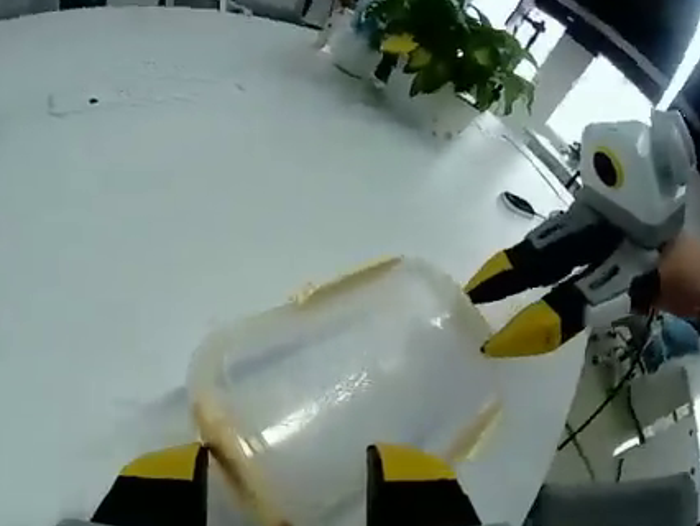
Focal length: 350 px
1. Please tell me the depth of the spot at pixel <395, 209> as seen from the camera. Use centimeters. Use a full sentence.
In camera coordinates, the spot at pixel <395, 209> has a depth of 41.0cm.
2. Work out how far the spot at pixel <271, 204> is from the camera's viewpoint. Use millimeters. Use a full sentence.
In this image, the depth of the spot at pixel <271, 204> is roughly 309mm.
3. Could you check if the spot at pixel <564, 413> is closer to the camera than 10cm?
nope
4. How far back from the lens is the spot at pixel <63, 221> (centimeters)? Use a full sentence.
The estimated depth of the spot at pixel <63, 221> from the camera is 19.0cm.
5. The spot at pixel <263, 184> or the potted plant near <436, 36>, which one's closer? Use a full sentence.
Weighing the potted plant near <436, 36> against the spot at pixel <263, 184> for camera distance, the nearer is the spot at pixel <263, 184>.
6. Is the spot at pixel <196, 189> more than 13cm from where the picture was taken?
yep
